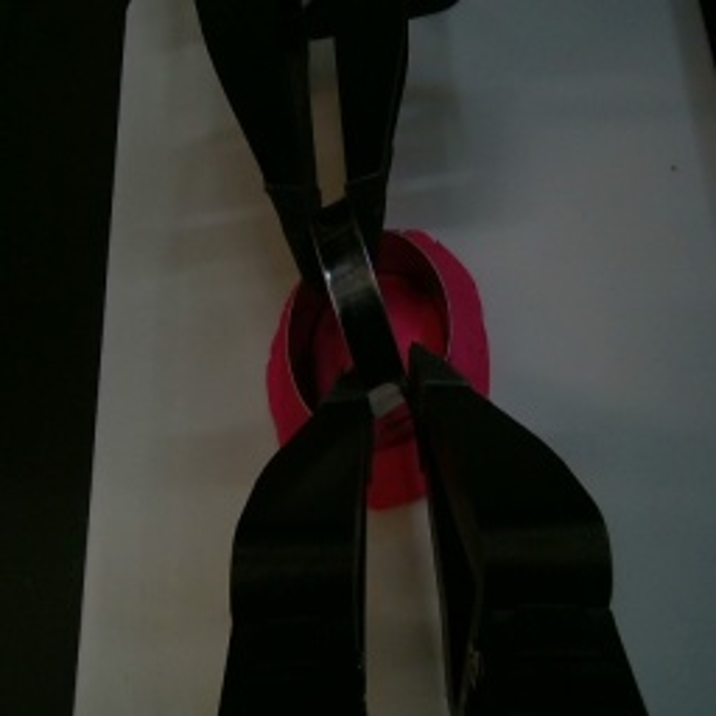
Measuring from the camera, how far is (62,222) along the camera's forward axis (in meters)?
0.169

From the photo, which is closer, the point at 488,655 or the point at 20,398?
the point at 488,655

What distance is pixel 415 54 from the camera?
0.158 meters

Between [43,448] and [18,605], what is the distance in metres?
0.041

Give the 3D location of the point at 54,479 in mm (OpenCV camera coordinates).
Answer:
(-109, 33, 156)

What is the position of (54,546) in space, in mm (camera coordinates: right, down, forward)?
(-106, 50, 153)

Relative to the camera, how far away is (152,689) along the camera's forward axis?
14.1cm

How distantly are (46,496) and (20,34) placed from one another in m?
0.147

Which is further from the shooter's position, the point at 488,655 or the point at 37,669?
the point at 37,669

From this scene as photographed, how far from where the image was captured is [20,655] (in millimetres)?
149

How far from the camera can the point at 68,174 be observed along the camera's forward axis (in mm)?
172

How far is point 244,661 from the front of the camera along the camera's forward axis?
6.7 cm

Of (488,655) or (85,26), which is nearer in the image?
(488,655)

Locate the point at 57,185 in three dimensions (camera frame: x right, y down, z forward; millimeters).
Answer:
(-118, -52, 172)

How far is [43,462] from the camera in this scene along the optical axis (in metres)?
0.158

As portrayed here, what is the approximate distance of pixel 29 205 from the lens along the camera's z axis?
17.3 centimetres

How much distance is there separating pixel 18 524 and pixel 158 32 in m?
0.150

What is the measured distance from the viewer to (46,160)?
0.174 metres

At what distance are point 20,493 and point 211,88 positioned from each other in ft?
0.436

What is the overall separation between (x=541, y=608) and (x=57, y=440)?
0.165 m
